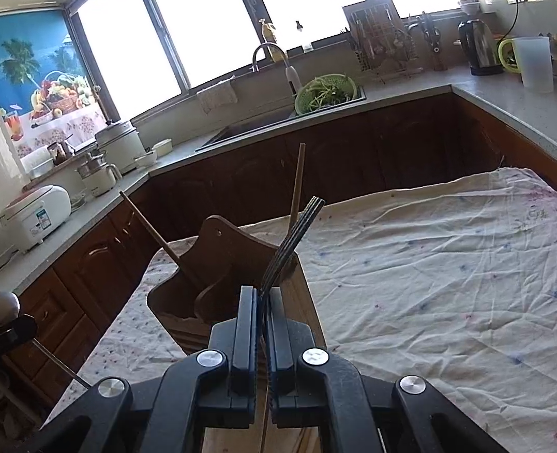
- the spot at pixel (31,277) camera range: 827 mm
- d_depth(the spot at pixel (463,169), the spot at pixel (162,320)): 835 mm
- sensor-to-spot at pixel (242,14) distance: 1640 mm
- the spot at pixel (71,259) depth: 1004 mm
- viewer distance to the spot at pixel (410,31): 1206 mm
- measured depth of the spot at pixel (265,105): 1716 mm
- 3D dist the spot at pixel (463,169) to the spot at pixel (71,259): 1580 mm
